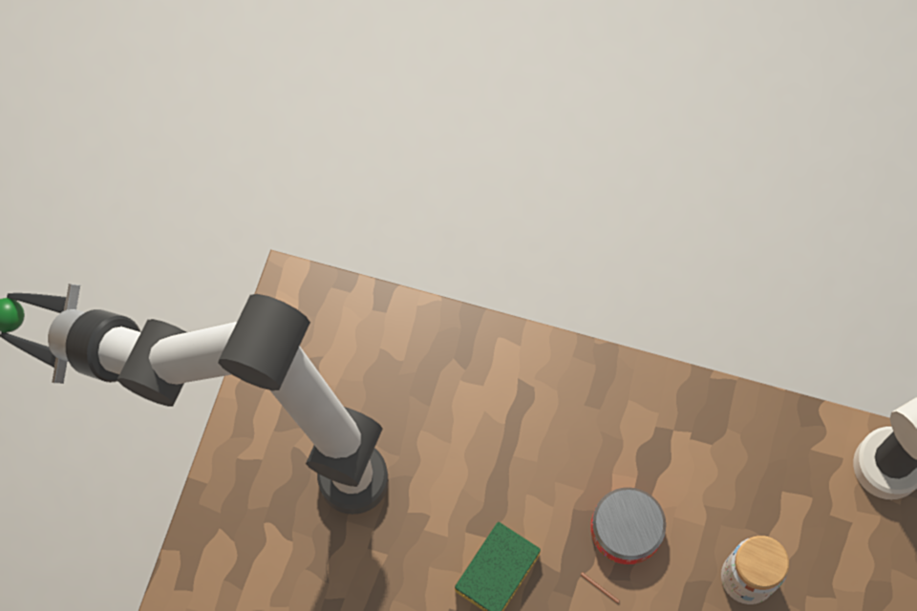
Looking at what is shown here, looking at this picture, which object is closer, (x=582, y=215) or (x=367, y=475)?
(x=367, y=475)

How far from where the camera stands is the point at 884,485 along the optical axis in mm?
1737

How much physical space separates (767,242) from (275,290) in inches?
48.97

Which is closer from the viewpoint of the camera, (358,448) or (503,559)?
(358,448)

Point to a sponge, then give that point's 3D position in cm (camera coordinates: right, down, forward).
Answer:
(497, 569), at (4.4, 30.2, 171.2)

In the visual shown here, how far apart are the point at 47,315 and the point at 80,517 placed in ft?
1.281

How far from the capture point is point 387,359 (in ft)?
6.007

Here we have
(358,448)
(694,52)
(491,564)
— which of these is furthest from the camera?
(694,52)

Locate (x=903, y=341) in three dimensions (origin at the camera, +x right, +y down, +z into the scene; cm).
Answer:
(81.2, 6.5, 273.4)

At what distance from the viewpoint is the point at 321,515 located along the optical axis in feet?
5.782

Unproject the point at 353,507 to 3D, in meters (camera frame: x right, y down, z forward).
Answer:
(-0.121, 0.234, 1.732)

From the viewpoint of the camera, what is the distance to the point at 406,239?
2.810 m

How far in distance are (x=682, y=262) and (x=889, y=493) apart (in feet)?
3.604

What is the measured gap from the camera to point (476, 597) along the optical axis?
1701 millimetres

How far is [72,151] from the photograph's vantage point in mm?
2878

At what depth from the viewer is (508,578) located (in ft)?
5.606

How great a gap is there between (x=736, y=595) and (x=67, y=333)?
796 millimetres

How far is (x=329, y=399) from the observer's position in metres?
1.497
